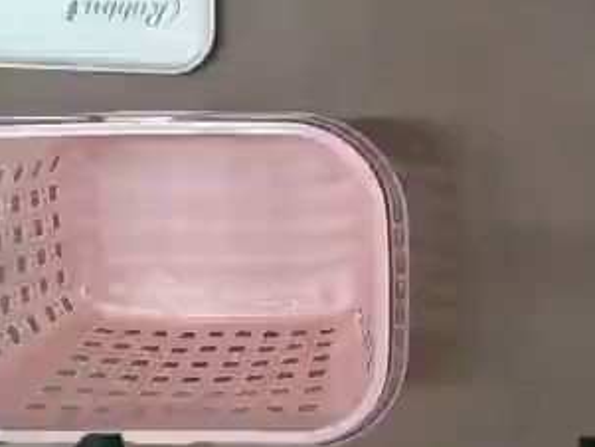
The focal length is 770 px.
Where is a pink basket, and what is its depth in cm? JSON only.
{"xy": [153, 277], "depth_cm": 61.6}
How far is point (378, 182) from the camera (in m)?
0.42
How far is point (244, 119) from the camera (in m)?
0.43
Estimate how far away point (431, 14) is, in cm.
58.3
